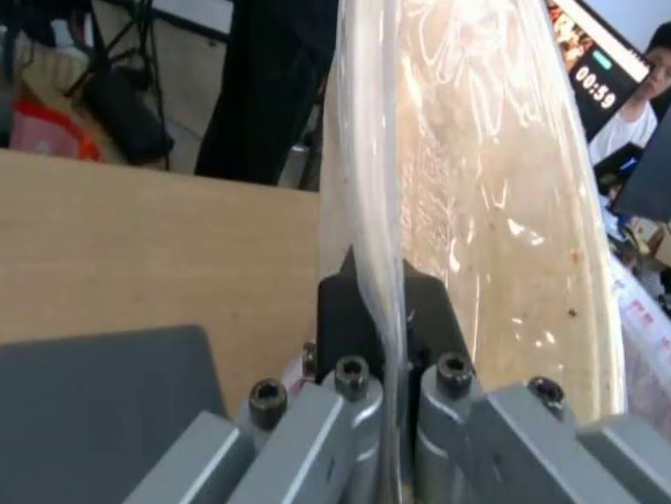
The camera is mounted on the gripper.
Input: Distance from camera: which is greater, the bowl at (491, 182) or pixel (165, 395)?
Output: pixel (165, 395)
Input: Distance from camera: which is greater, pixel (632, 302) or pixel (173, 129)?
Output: pixel (173, 129)
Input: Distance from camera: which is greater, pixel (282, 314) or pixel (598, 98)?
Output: pixel (598, 98)
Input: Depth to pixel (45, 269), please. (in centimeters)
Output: ~49.0 centimetres
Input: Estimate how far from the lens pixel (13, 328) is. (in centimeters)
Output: ~43.6 centimetres
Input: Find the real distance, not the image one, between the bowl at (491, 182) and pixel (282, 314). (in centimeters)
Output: ~47.8 centimetres
